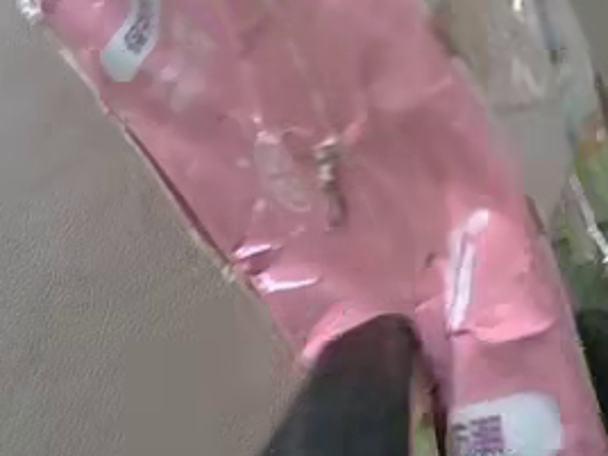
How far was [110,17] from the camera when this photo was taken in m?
0.108

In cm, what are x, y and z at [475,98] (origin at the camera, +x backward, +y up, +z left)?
(-8.8, 1.3, -1.7)

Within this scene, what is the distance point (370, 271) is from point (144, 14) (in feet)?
0.126

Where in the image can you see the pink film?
(280, 100)

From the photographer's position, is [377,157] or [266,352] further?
[266,352]

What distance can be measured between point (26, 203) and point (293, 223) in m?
0.048

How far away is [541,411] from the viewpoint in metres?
0.071

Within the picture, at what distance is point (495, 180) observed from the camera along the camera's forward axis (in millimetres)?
86

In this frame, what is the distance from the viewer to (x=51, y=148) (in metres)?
0.139

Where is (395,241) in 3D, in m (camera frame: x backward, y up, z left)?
(-0.097, -0.002, -0.010)

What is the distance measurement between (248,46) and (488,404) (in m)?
0.048

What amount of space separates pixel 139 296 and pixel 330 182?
1.64 inches

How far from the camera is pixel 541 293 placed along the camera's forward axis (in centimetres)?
7.8

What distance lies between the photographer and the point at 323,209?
104 millimetres

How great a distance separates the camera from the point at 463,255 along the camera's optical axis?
8.5cm

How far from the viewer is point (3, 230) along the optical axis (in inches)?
5.34
